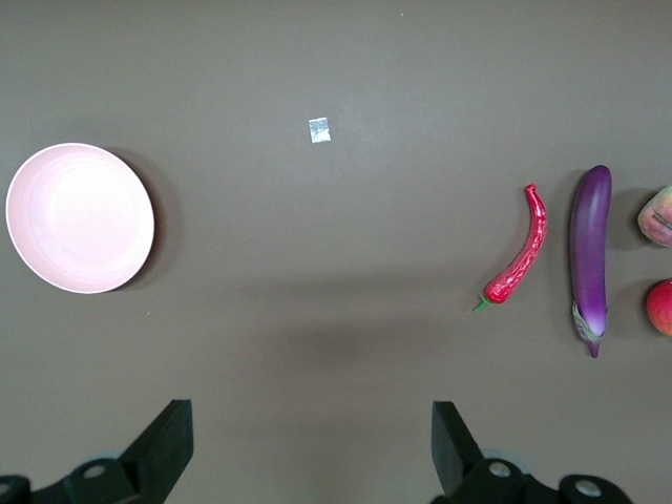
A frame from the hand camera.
**Question:** Which side edge of the image is the red chili pepper @ (498, 291) close to, right or left?
**Answer:** Right

**Question:** In the camera view, is neither 'the gripper is right of the red chili pepper @ (498, 291)' nor 'the red chili pepper @ (498, 291) is left of the gripper' false?
**Answer:** No

